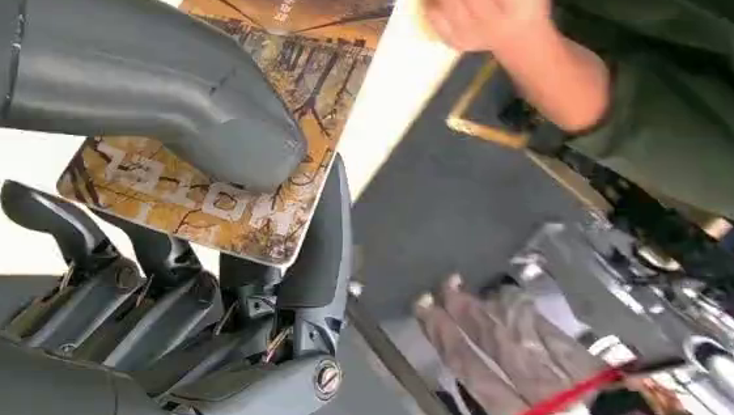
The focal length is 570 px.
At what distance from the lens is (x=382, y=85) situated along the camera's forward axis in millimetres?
505

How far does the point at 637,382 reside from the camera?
137.93 inches

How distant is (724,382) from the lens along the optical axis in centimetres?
187.0

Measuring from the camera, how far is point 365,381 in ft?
4.72

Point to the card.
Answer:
(334, 64)

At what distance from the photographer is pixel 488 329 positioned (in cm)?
322.1

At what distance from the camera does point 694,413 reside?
3572mm
